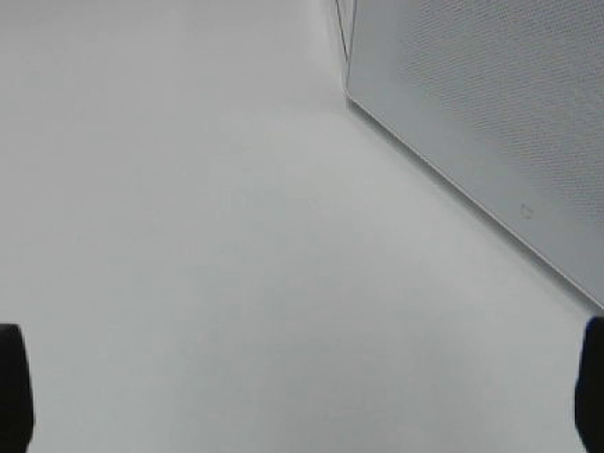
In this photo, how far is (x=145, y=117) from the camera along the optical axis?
51.0cm

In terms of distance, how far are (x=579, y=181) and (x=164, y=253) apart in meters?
0.24

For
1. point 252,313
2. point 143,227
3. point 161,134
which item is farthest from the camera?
point 161,134

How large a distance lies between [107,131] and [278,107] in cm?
12.7

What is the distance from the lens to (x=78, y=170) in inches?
18.61

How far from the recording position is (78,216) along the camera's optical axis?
445 millimetres

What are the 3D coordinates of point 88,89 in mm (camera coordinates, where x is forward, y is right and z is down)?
(529, -166, -106)

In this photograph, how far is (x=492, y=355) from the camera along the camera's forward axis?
38.6 cm

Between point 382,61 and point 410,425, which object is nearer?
point 410,425

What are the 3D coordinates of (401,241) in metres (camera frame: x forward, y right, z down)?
(0.438, 0.064, 0.009)

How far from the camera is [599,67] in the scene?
0.32 m

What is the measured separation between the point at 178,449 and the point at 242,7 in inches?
15.72

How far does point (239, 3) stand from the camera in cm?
60.9

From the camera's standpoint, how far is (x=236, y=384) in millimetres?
370

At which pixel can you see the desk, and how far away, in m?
(143,166), 0.477 m

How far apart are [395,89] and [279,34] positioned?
16.0cm

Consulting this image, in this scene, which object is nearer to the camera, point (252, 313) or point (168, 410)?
point (168, 410)

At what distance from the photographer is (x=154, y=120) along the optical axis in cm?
50.8
